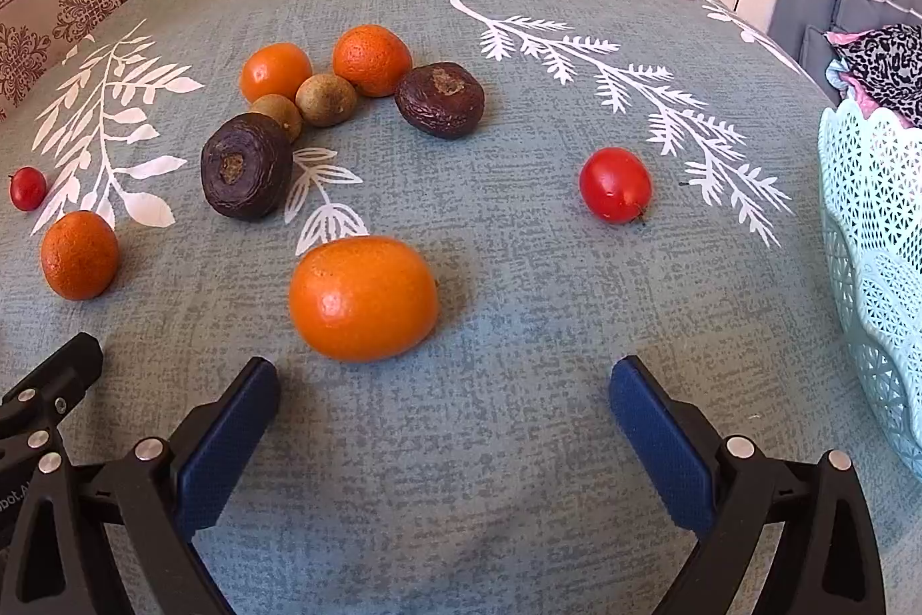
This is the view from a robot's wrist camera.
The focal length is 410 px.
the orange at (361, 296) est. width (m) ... 0.040
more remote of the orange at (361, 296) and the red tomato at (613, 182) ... red tomato
